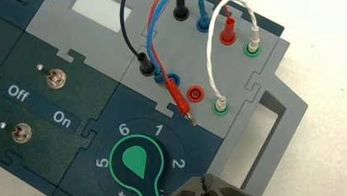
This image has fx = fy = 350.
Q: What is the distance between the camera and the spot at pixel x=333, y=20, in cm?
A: around 38.2 centimeters
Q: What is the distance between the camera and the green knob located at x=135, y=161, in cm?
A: around 25.6 centimeters
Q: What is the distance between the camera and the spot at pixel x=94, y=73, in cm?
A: around 29.8 centimeters
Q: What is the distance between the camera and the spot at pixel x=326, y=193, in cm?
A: around 34.1 centimeters
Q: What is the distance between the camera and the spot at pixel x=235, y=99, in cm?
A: around 28.3 centimeters
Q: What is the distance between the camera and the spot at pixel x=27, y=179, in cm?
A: around 28.1 centimeters
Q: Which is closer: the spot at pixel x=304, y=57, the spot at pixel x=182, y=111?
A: the spot at pixel x=182, y=111
